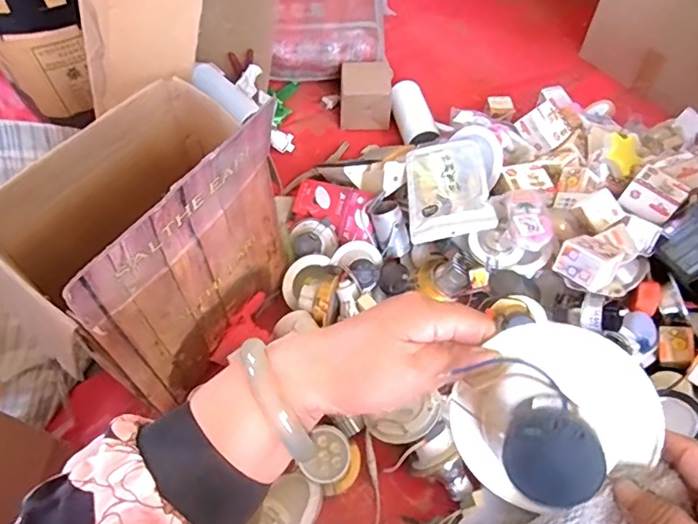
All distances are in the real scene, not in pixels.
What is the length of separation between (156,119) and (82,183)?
140mm

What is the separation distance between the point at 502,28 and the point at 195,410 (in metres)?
1.49

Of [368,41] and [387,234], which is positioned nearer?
[387,234]

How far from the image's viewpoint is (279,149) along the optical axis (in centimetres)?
112.3

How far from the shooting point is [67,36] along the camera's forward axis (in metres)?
1.03

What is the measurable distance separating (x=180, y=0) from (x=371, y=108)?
0.53 meters

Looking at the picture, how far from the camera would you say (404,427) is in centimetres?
75.2

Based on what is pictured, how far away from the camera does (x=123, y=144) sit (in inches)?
29.85

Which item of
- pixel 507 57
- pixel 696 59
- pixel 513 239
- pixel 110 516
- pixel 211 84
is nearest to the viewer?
pixel 110 516

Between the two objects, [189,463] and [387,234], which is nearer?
[189,463]

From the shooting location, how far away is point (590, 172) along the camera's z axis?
96.4 cm

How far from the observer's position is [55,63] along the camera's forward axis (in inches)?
41.86

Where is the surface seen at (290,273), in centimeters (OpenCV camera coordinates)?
(-10.0, 1.9, 90.6)

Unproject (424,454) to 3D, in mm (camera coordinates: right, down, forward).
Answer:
(107, 272, 749)

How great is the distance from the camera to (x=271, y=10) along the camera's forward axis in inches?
42.53

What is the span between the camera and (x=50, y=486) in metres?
0.29

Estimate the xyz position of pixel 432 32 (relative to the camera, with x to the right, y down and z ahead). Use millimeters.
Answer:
(226, -621, 1429)

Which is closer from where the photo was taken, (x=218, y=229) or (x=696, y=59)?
(x=218, y=229)

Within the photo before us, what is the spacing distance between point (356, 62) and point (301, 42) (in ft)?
0.44

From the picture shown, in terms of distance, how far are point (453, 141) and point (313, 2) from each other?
1.587ft

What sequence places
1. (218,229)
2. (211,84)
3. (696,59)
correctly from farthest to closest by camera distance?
(696,59) > (211,84) > (218,229)

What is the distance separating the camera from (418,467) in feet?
2.49

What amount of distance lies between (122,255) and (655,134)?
1.11 metres
